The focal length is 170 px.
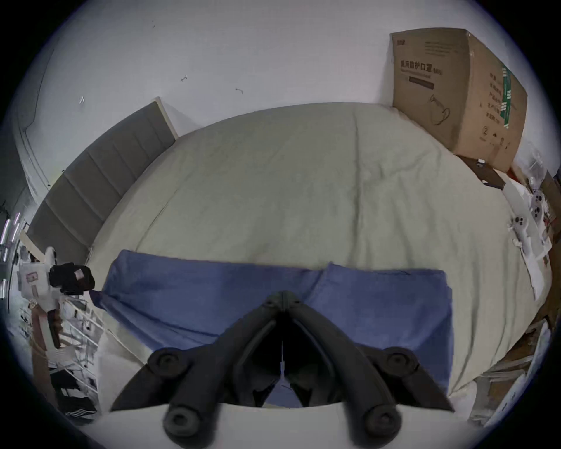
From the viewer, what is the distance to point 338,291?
0.181 metres

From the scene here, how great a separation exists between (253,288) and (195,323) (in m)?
0.097

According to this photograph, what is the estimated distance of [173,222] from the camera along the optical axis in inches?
13.27

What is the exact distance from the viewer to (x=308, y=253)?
231 millimetres

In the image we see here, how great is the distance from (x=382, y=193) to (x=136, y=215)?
0.684 metres

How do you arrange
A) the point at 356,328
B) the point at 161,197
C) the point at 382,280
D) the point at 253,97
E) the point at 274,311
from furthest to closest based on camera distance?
1. the point at 253,97
2. the point at 161,197
3. the point at 382,280
4. the point at 356,328
5. the point at 274,311

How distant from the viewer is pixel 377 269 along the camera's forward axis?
0.633 feet

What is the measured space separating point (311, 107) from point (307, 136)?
16.73 inches

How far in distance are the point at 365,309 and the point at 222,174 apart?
0.431 m

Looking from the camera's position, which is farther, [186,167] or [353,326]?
[186,167]

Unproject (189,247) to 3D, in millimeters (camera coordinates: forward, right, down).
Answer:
(281, -171, 42)

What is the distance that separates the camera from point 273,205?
0.996 feet

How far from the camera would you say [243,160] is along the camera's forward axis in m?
0.442

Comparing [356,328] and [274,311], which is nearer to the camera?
[274,311]

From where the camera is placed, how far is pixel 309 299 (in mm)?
180

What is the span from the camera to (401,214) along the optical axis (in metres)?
0.235

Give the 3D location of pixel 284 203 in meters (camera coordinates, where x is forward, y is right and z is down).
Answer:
(0.301, 0.007, -0.039)

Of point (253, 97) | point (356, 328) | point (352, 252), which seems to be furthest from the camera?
point (253, 97)

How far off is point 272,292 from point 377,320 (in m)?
0.131

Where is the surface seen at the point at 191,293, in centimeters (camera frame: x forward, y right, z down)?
(21.2, -13.2, 10.2)

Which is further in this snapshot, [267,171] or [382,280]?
[267,171]

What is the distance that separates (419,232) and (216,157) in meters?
0.582

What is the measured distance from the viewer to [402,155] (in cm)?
33.5
